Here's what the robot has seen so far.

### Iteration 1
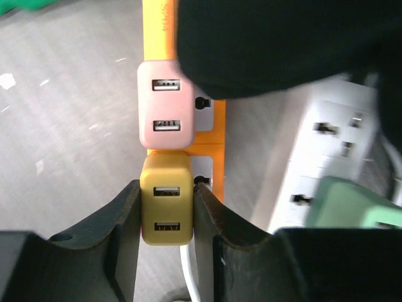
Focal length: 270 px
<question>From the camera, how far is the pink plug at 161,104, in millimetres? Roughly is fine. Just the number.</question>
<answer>119</answer>
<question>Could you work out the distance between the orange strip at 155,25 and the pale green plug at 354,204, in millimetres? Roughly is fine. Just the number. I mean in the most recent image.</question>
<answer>140</answer>
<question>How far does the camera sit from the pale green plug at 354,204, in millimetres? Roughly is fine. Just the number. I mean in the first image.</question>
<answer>157</answer>

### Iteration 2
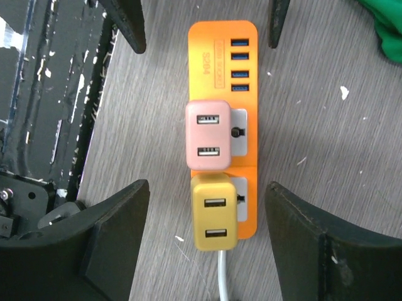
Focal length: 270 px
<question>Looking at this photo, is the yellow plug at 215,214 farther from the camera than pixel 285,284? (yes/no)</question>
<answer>yes</answer>
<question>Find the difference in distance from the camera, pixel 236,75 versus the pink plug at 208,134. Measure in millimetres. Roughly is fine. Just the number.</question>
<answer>40</answer>
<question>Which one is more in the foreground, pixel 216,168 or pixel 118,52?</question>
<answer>pixel 216,168</answer>
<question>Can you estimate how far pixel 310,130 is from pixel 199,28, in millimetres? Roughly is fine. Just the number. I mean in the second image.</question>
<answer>118</answer>

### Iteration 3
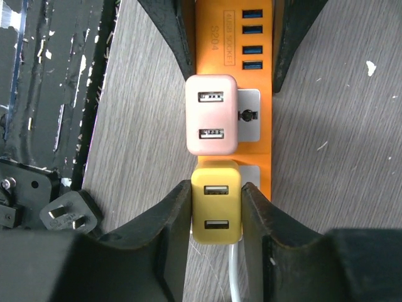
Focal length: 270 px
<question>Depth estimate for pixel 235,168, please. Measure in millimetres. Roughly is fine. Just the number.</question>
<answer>137</answer>

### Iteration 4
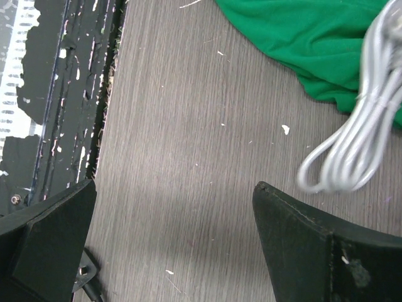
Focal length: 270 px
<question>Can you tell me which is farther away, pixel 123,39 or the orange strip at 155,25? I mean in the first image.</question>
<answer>pixel 123,39</answer>
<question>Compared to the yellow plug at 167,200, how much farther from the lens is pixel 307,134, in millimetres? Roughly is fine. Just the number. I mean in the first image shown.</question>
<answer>57</answer>
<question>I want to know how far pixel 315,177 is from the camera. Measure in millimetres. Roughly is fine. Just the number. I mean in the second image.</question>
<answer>224</answer>
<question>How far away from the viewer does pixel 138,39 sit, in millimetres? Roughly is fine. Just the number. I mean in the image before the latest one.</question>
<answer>209</answer>
